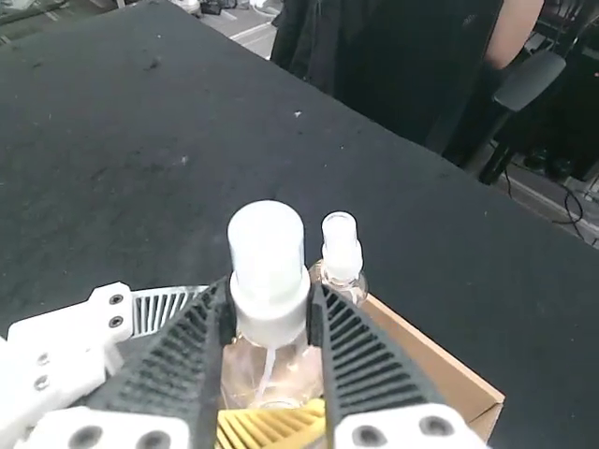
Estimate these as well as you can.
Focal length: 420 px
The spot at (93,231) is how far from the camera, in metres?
0.365 metres
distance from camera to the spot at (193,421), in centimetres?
7.9 centimetres
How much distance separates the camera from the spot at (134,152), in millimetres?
422 millimetres
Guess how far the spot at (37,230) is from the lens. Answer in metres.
0.360 metres
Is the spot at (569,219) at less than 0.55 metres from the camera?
no
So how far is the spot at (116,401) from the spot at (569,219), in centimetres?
133.9 centimetres
